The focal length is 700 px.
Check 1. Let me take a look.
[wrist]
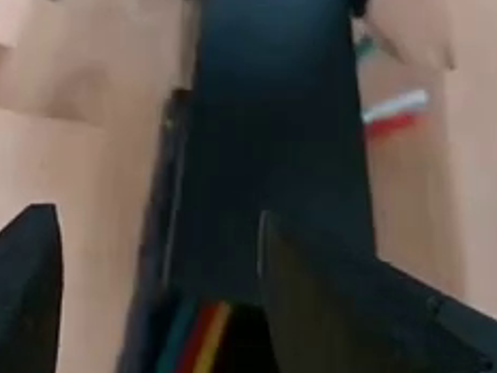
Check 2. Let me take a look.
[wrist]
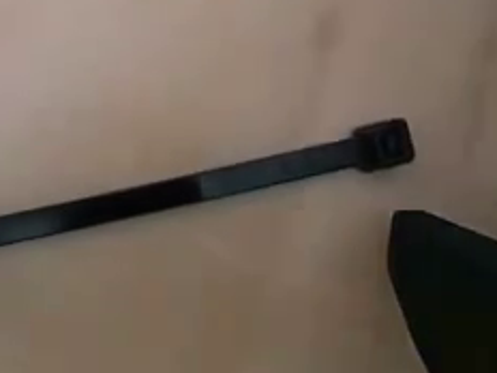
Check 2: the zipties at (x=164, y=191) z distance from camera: 11.1 centimetres
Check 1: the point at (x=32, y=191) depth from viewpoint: 23.2 centimetres
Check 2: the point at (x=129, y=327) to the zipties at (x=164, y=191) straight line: 2.2 centimetres
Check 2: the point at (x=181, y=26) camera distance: 11.1 centimetres
